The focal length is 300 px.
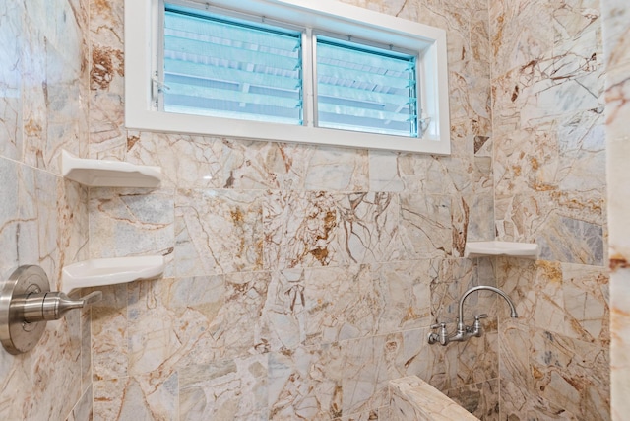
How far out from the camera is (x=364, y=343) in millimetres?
1314

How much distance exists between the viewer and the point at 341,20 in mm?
1357

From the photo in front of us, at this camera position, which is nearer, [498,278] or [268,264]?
[268,264]

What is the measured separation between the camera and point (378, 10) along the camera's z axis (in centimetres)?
141

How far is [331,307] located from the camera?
128 cm

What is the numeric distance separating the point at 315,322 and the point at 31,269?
0.92 metres

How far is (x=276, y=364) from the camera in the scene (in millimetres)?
1190

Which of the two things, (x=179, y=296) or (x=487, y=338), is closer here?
(x=179, y=296)

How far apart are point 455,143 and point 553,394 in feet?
3.95

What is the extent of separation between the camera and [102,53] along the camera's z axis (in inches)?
40.6

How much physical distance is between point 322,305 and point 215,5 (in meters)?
1.32

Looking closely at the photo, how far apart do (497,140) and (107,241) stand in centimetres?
181

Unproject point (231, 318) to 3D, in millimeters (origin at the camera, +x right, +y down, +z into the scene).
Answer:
(-314, 408, 1144)

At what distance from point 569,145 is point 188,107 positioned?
1.60 meters

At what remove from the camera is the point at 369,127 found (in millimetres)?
1503

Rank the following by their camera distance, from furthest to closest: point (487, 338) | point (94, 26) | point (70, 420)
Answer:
point (487, 338), point (94, 26), point (70, 420)

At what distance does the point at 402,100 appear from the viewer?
5.20 feet

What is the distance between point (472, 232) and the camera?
5.07 ft

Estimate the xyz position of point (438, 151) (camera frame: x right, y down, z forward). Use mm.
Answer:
(598, -286, 1469)

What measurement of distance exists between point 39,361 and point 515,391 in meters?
1.87

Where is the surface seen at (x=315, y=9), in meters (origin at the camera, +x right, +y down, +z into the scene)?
(0.00, -0.86, 1.29)

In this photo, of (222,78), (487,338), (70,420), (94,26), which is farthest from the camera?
(487,338)

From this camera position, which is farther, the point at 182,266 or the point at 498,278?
the point at 498,278
